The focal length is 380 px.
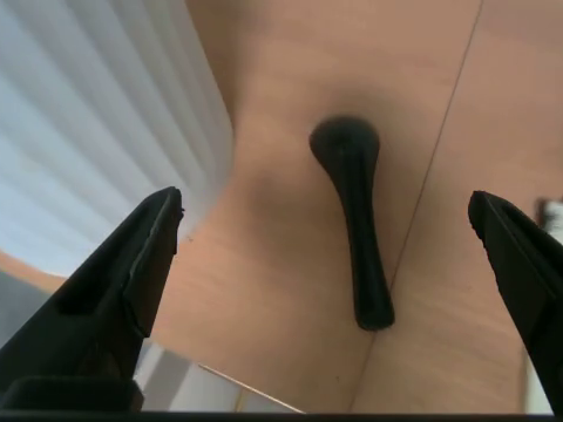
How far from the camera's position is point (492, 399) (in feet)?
0.64

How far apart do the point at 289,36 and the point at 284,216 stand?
0.513ft

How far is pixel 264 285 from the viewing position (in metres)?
0.22

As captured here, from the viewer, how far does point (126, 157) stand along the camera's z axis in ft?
0.52

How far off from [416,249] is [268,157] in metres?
0.11

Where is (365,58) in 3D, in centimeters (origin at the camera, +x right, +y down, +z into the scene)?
(6.5, -11.8, 29.4)

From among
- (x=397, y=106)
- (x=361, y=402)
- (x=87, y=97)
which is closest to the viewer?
(x=87, y=97)

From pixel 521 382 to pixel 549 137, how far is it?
169 millimetres

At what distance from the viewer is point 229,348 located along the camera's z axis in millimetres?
210

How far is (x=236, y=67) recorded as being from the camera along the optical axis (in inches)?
11.56

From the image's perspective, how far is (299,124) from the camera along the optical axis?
10.60 inches

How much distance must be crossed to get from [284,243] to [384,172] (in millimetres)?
81

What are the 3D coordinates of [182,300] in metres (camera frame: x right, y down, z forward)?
(-0.056, 0.051, 0.221)

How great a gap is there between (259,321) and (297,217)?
0.217ft

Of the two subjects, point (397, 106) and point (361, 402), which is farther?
point (397, 106)

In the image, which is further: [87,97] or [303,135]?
[303,135]

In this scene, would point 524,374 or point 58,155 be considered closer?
point 58,155

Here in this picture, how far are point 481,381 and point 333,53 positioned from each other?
243 mm

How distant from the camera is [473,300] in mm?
215

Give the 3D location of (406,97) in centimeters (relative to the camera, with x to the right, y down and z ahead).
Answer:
(9.2, -8.3, 27.8)

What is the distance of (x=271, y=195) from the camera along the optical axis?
24.6 centimetres

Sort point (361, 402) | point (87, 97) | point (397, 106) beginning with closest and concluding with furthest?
point (87, 97), point (361, 402), point (397, 106)

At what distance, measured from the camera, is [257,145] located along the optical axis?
0.860 feet
